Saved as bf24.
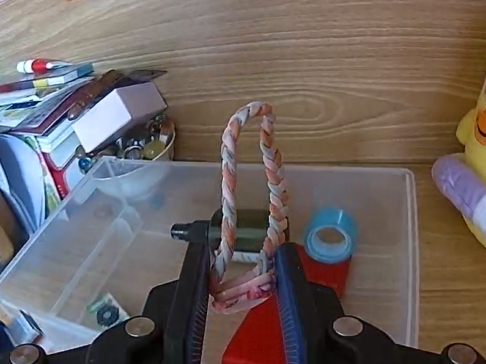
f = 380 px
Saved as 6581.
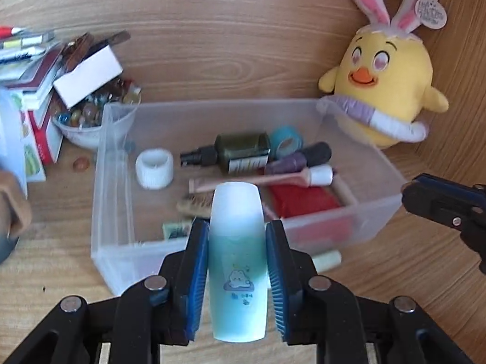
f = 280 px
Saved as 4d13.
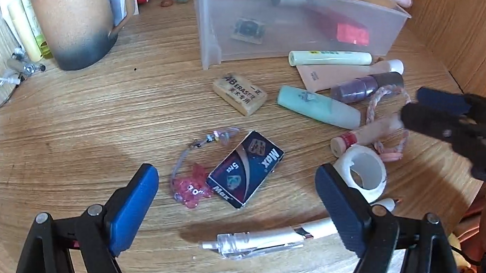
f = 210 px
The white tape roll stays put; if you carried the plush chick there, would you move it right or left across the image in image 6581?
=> left
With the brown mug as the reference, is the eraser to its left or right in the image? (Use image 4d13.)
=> right
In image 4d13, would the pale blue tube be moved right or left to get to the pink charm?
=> left
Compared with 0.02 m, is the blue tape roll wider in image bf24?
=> yes
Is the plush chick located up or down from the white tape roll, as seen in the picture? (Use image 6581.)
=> up
